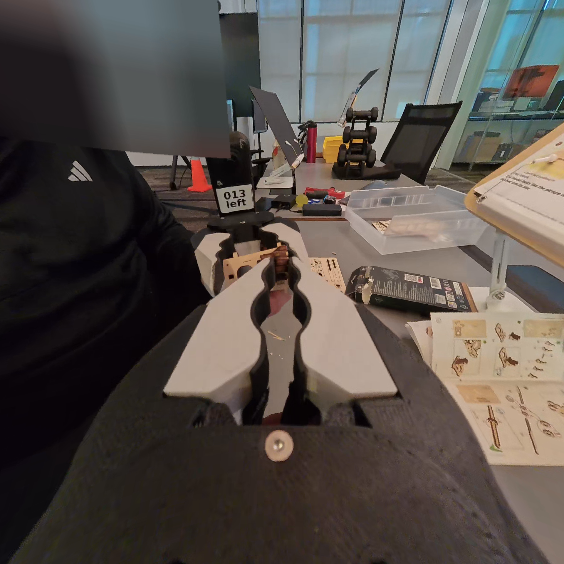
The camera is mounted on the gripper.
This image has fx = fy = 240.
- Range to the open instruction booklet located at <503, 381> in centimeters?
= 29.9
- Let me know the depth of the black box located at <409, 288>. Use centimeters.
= 42.1
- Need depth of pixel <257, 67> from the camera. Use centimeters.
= 289.8
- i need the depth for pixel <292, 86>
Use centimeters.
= 424.9
